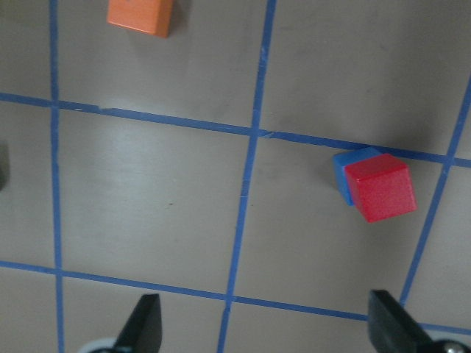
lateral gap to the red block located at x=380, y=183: 12.6 cm to the right
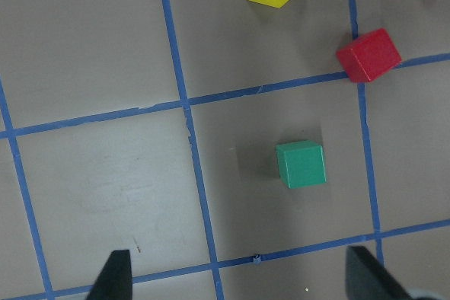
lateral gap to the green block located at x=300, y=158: 10.0 cm to the right
